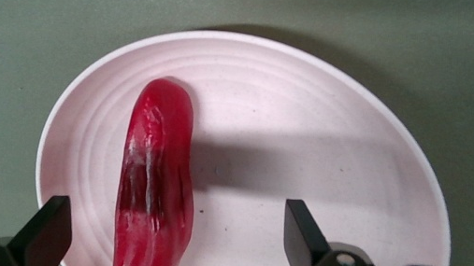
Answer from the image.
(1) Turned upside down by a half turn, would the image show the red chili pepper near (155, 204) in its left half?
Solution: no
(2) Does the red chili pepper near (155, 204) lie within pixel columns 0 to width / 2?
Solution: yes
